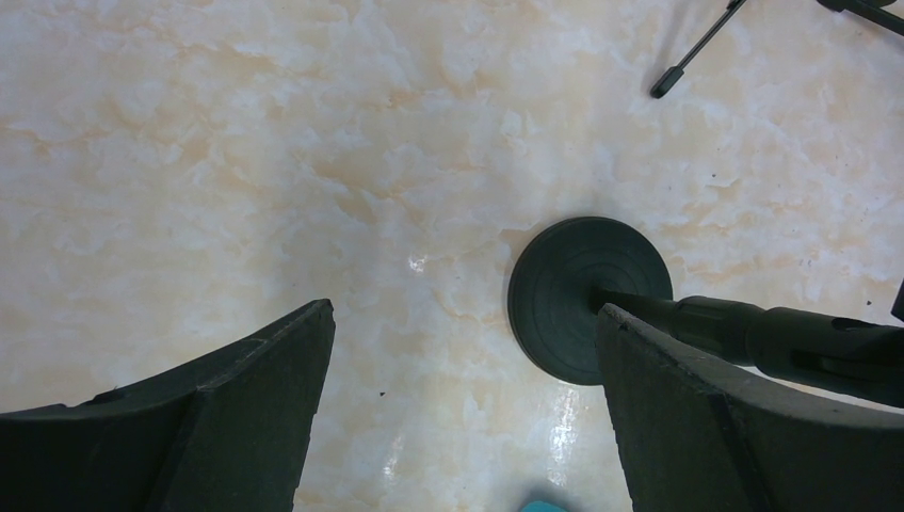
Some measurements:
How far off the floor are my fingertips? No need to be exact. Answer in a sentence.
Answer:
The tool tip's height over the floor is 144 mm.
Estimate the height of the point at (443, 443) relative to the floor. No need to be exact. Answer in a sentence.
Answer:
Relative to the floor, the height of the point at (443, 443) is 0 mm.
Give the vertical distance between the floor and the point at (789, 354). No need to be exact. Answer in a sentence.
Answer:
Measured up from the floor, the point at (789, 354) is at 170 mm.
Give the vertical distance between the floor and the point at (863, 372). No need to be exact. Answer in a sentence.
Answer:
The point at (863, 372) is 190 mm above the floor.
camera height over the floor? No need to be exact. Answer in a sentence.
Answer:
The camera is 291 mm above the floor.
